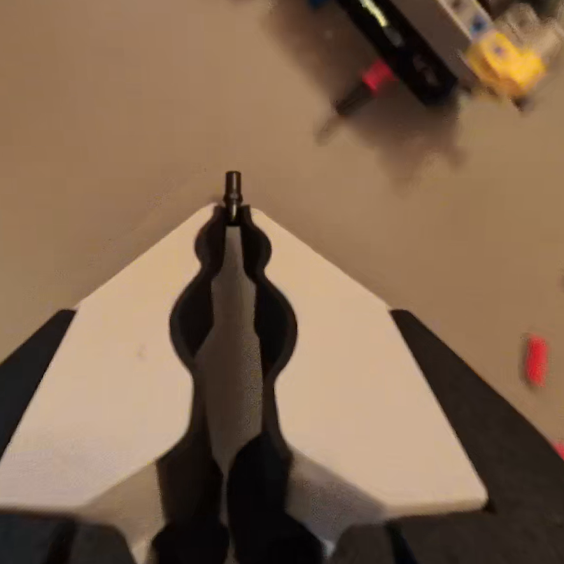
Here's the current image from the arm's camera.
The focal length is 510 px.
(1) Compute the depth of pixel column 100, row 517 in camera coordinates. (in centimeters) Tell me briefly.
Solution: Pixel column 100, row 517 lies at roughly 6.3 cm from the camera.
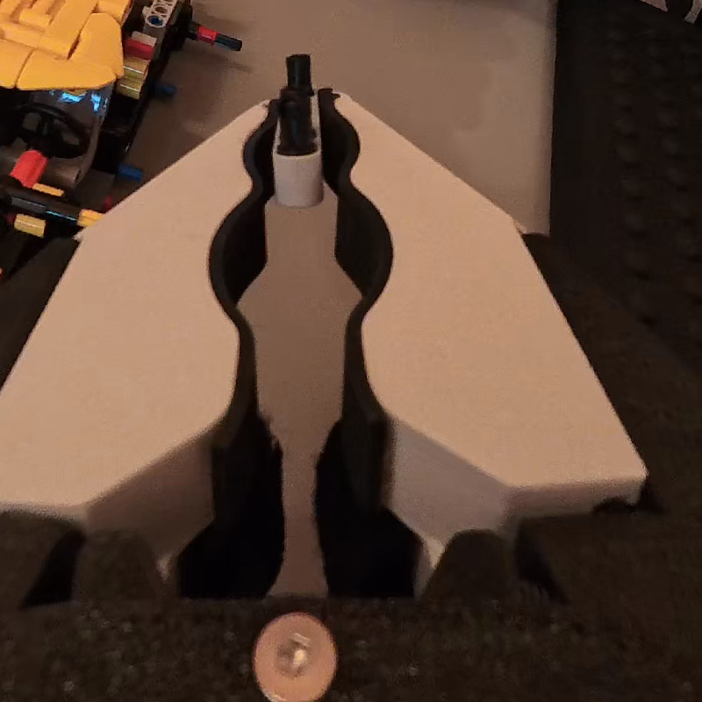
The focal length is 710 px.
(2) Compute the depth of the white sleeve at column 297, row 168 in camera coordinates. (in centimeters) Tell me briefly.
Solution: The white sleeve at column 297, row 168 lies at roughly 11.8 cm from the camera.
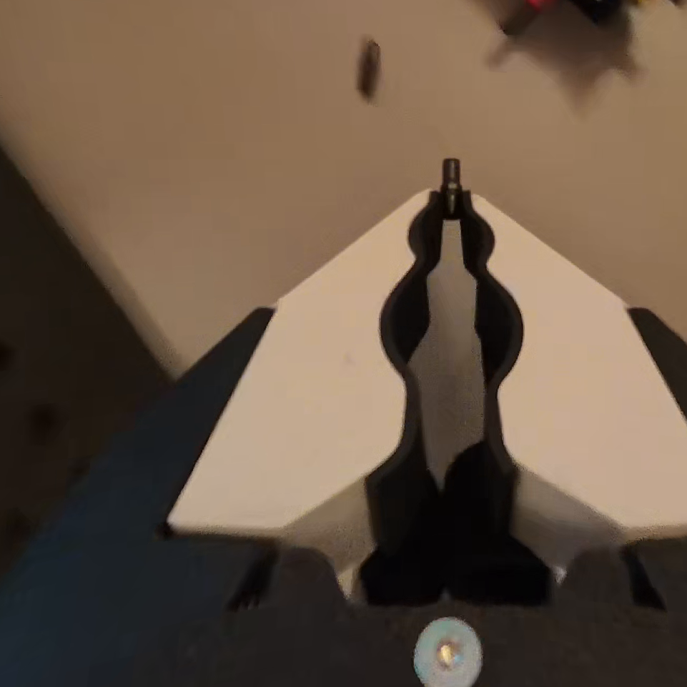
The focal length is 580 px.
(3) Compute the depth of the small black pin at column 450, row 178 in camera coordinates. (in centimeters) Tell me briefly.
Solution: The small black pin at column 450, row 178 lies at roughly 14.2 cm from the camera.
